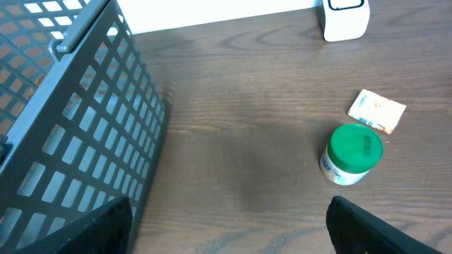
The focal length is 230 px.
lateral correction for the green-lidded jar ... right
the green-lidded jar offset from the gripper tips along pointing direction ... 186 mm
